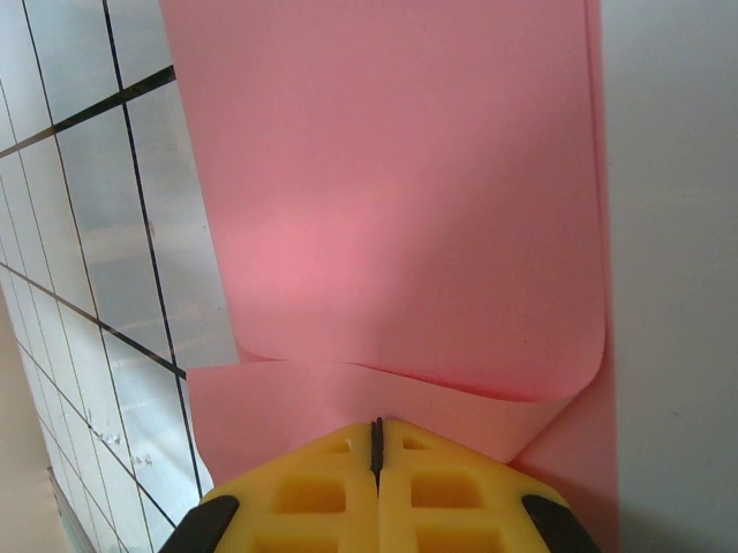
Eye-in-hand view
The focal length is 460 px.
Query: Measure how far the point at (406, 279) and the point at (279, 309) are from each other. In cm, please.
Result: 4.2
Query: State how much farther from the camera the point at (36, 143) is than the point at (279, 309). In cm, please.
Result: 14.1
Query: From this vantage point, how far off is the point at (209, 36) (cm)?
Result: 10.6
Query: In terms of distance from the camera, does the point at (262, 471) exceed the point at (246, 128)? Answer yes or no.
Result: No
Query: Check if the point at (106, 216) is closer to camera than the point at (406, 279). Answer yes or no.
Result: No
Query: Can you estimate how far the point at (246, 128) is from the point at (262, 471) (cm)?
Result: 7.4
